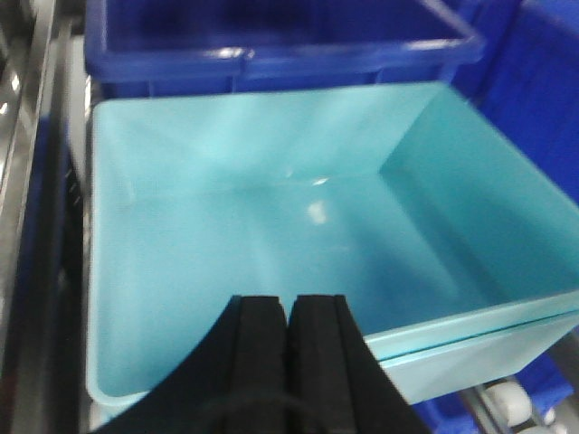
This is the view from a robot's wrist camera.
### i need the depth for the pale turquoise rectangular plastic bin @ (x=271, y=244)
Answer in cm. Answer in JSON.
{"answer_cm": 39}

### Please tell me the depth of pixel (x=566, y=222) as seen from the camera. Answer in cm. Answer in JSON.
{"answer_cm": 32}

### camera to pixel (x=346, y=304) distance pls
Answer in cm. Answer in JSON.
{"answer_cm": 11}

